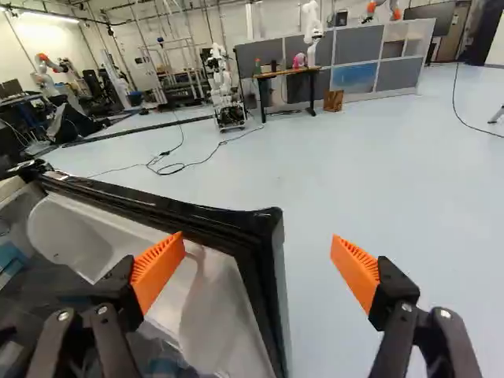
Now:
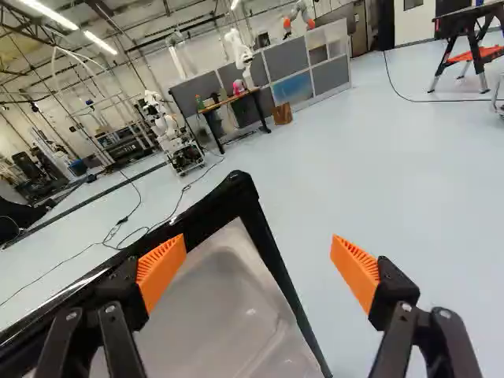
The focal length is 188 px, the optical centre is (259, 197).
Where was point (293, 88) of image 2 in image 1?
[353, 77]
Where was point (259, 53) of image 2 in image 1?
[331, 31]
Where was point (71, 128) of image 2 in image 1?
[136, 60]
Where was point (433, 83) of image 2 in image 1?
[497, 114]
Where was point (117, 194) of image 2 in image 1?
[164, 131]
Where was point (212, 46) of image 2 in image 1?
[288, 11]
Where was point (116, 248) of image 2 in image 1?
[157, 172]
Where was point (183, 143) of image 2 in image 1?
[232, 102]
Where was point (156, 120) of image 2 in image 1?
[215, 74]
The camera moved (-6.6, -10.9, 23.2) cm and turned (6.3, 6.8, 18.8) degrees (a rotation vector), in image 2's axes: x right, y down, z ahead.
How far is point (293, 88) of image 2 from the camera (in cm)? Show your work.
In image 1: (353, 77)
Lens distortion: small
Corrected for the turn = (353, 77) rotated by (-6.3, -6.8, -18.8) degrees = (287, 90)
Disparity in x = 287 - 293 = -6 px, too small to triangulate
Estimated depth ≈ 359.9 cm
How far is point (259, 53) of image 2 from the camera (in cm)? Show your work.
In image 1: (331, 31)
Lens distortion: small
Corrected for the turn = (331, 31) rotated by (-6.3, -6.8, -18.8) degrees = (254, 58)
Disparity in x = 254 - 259 = -5 px, too small to triangulate
Estimated depth ≈ 317.8 cm
